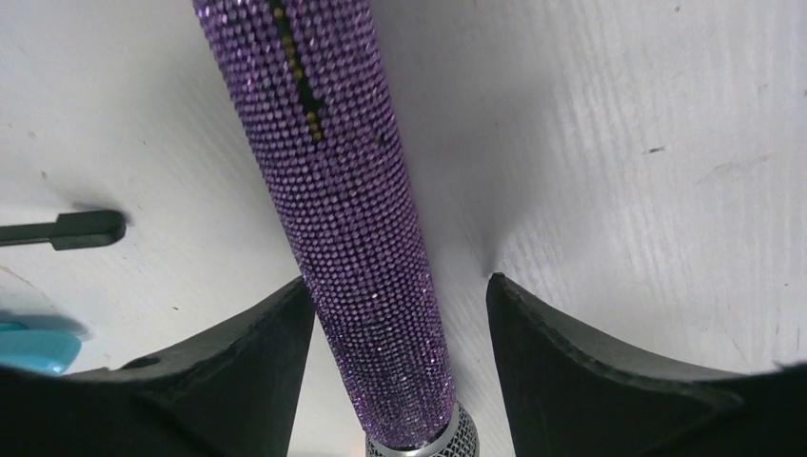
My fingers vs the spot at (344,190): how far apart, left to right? 1.5 cm to the left.
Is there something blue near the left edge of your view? Yes, part of a light blue object is visible near the left edge.
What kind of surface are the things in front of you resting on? They are resting on a flat, pale grey or whitish surface with some small marks on it.
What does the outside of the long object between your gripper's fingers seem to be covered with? It seems to be covered with rows of small, shiny beads or studs.
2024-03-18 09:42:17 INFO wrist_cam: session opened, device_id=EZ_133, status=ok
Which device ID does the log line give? The log line gives the device ID as EZ_133.
